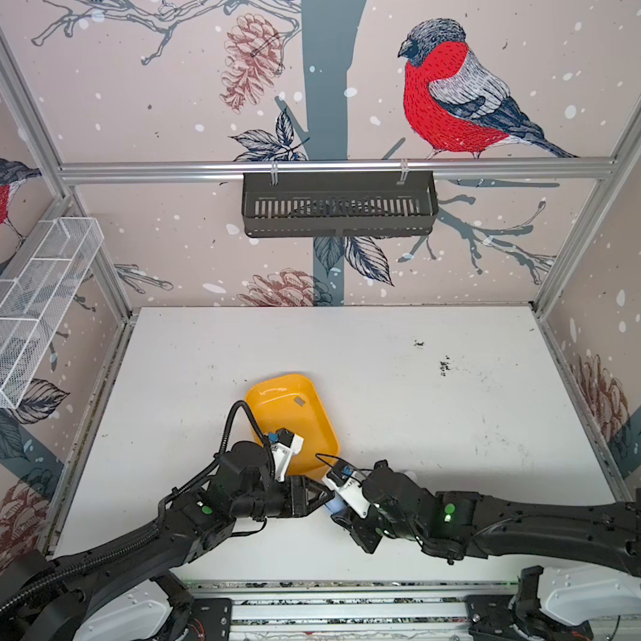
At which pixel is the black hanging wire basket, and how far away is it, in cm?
(337, 204), 105.8 cm
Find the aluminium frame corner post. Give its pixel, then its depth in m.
(5, 67), 0.777 m
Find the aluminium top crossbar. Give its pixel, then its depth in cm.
(49, 171), 92.6 cm
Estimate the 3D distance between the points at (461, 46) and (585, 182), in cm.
43.1
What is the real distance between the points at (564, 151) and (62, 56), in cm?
100.7
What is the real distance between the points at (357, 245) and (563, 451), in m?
0.68
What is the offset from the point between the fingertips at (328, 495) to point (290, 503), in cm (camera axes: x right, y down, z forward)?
-6.5, -1.5, -8.4
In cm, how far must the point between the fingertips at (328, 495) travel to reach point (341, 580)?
17.1
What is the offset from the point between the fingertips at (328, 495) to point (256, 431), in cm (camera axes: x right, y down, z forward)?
-12.8, -11.8, -1.8
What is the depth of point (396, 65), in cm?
82.4
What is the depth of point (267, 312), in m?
1.26
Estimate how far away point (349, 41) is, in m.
0.80
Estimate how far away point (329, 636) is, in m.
0.74
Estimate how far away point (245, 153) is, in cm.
95.1
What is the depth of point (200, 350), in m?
1.15
